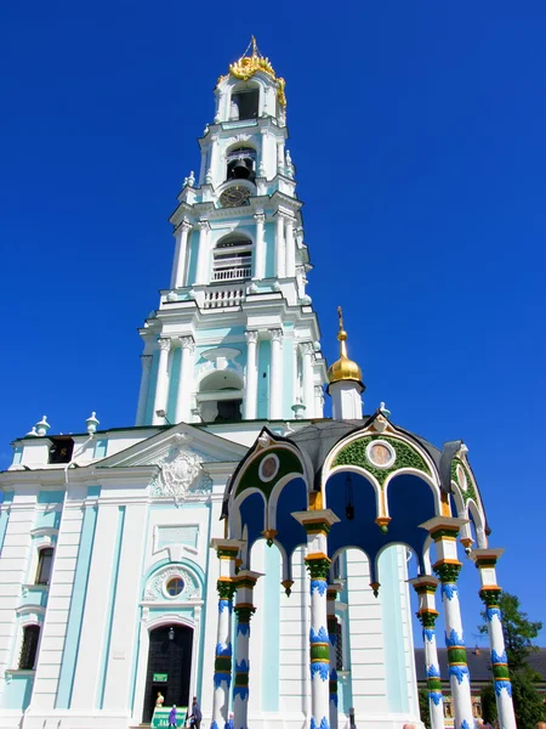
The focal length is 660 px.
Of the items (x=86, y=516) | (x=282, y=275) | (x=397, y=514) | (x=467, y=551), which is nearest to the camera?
(x=467, y=551)

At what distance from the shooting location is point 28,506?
2295cm

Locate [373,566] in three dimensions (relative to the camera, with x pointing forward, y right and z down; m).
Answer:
(14.34, 2.18, 4.41)

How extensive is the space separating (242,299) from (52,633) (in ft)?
46.5

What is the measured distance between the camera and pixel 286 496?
14227mm

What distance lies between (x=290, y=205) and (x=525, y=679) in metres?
27.4

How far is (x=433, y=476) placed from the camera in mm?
10992

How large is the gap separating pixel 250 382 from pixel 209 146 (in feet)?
49.0

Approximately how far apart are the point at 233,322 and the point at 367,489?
14.4m

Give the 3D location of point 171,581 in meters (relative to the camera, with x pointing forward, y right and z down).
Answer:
(20.62, -3.18, 6.79)

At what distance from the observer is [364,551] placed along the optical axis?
14398 mm

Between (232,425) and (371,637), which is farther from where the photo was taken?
(232,425)

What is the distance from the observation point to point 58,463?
23625 mm

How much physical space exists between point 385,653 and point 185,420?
10.8 meters

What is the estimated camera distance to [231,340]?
26.8 metres

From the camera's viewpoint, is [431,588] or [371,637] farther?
[371,637]

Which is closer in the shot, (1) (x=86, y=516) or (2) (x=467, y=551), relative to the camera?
(2) (x=467, y=551)

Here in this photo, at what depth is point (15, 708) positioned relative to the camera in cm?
1978

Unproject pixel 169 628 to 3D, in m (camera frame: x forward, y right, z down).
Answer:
(19.98, -3.15, 8.02)

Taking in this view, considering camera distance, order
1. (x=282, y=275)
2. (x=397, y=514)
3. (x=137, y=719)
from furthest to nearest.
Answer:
(x=282, y=275) → (x=137, y=719) → (x=397, y=514)

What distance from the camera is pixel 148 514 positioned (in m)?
21.7

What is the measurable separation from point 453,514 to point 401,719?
9072mm

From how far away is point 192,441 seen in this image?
2228 cm
